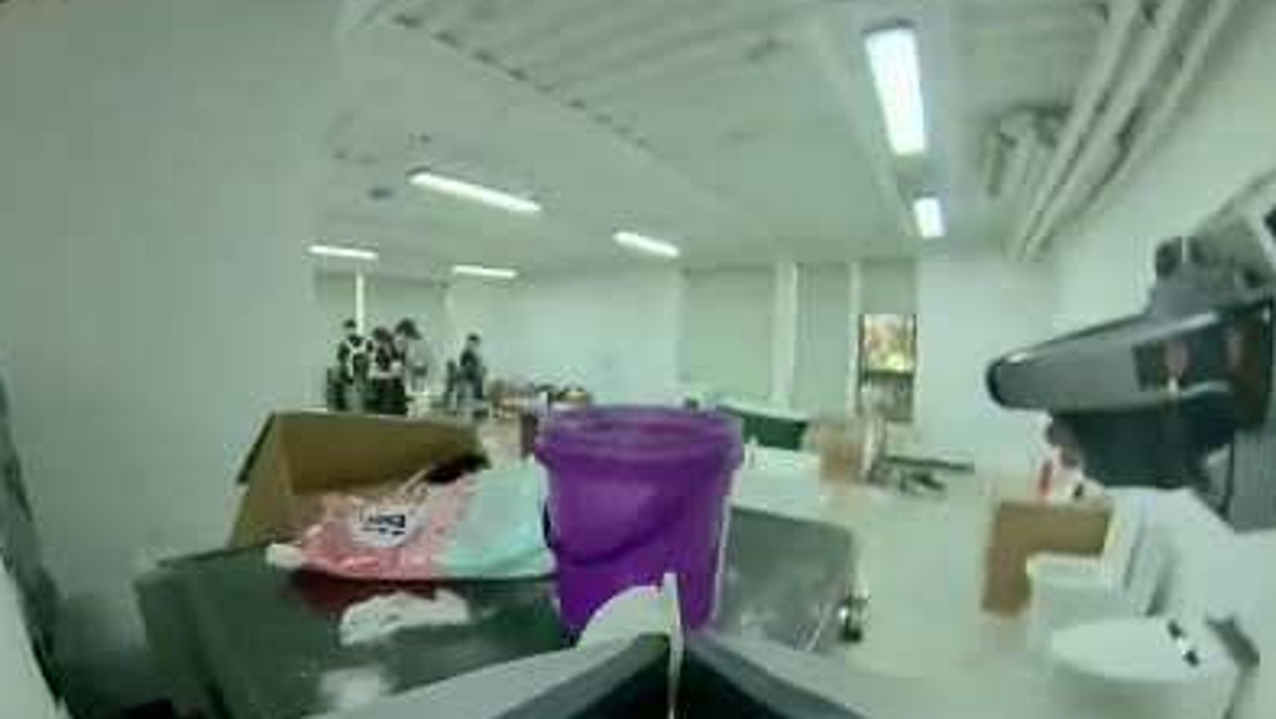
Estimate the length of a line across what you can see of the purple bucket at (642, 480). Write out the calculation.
Real span ≈ 13.0 cm
Edge pixels: (548, 518), (727, 518)
Span in pixels = 727 - 548 = 179 px
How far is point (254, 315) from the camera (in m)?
1.136
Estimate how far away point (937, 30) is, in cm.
160.5
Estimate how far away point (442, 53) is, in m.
2.060
